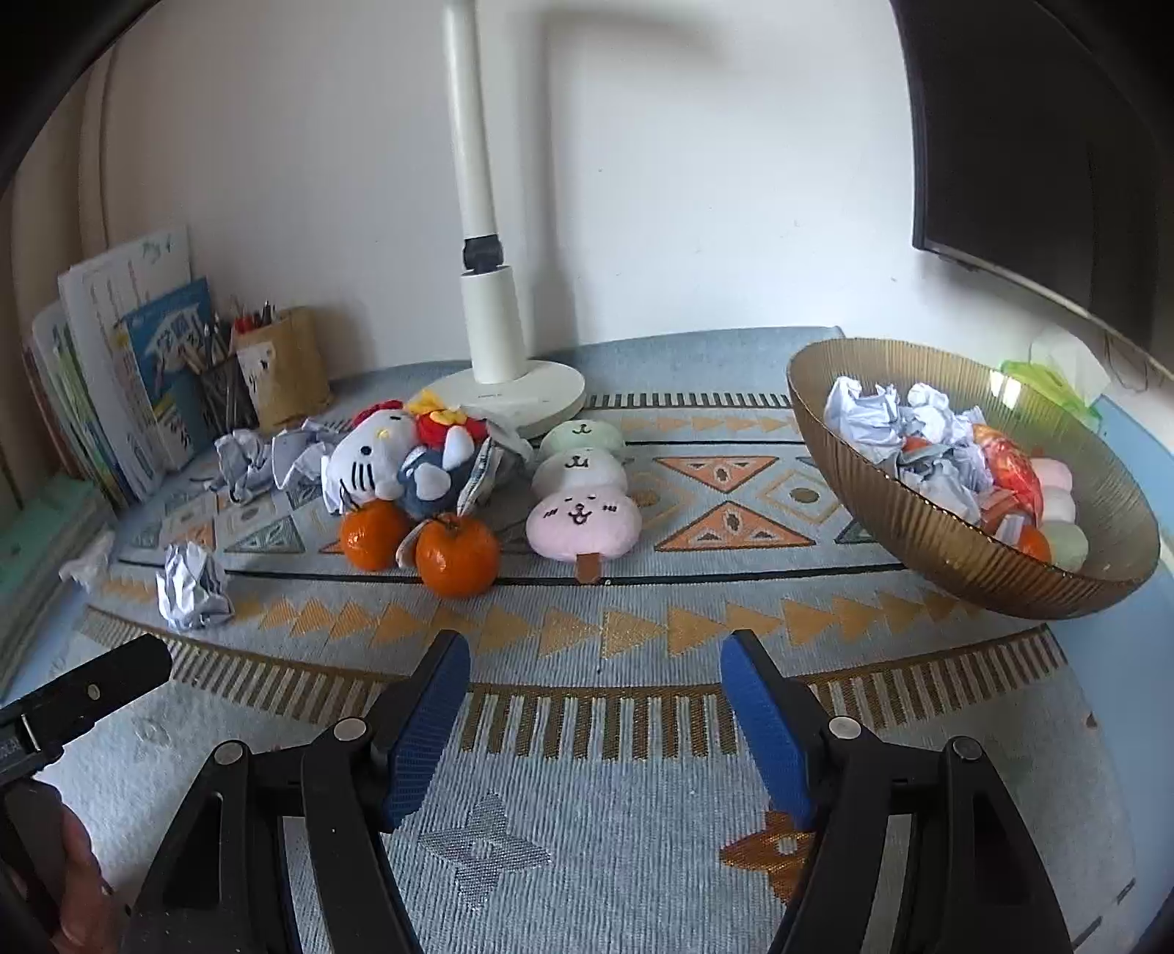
(1) In this image, is the pink dango plush at (585, 525) narrower than 70 mm?
[A] Yes
[B] No
Solution: A
(2) Determine whether the pink dango plush at (585, 525) or the brown bowl at (976, 568) is closer to the camera.
[A] the brown bowl
[B] the pink dango plush
Solution: A
